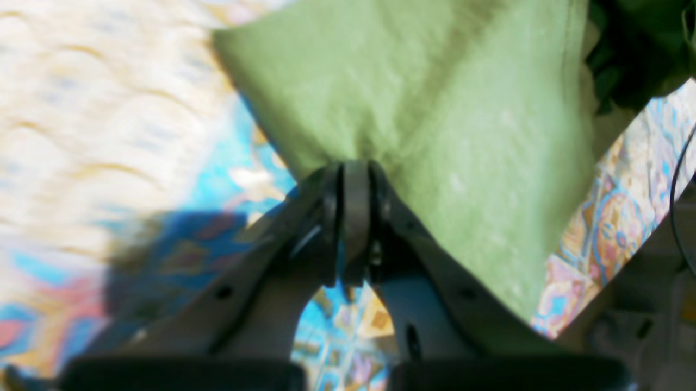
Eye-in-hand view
Input: Please report the distance between the lens and the t-shirt at [434, 108].
A. 0.15 m
B. 0.09 m
Output: A
Input: camera to point [217, 71] distance pls
A. 0.30 m
B. 0.18 m
C. 0.11 m
D. 0.50 m
Output: C
Input: Point [335, 79] — depth?
A. 0.19 m
B. 0.13 m
C. 0.45 m
D. 0.30 m
Output: B
Input: Tell which is farther away: point [130, 189] or point [390, 58].
A. point [130, 189]
B. point [390, 58]
Output: B
